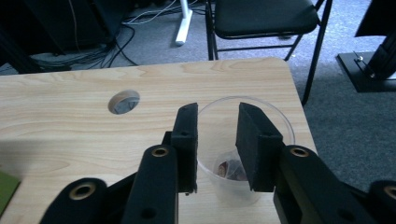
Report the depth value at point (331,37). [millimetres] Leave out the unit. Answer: 1271
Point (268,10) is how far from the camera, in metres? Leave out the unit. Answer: 0.746
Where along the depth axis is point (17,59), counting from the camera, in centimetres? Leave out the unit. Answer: 121.7
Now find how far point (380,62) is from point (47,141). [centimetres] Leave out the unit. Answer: 131.1
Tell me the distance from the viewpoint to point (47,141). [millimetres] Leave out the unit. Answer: 281
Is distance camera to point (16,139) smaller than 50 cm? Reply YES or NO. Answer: YES
